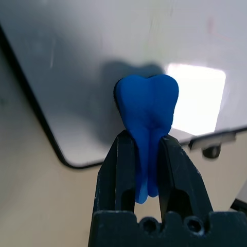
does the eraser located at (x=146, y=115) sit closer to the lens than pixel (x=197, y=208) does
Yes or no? no
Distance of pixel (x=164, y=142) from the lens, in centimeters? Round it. About 10 centimeters.
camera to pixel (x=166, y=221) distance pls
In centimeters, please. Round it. Maybe 6 centimeters.
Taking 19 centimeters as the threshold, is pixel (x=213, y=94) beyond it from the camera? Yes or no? no
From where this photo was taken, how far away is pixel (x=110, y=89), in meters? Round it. That's 0.12 meters.
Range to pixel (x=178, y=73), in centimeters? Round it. Looks like 12 centimeters.
